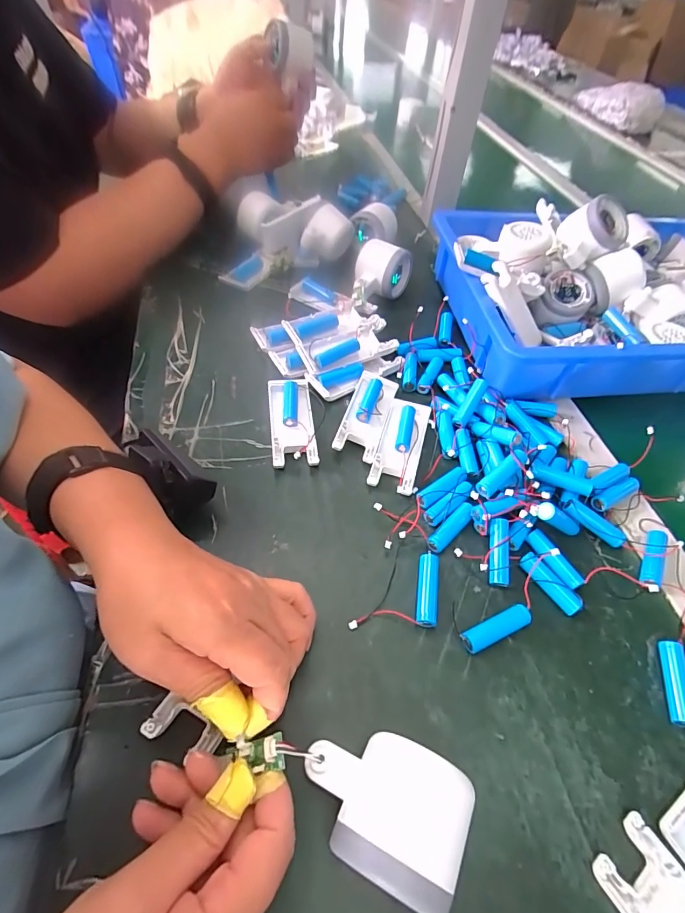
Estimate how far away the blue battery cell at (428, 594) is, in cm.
30.7
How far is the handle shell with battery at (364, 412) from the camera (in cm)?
40.5
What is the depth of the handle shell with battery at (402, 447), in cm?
38.8
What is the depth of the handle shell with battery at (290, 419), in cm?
39.7
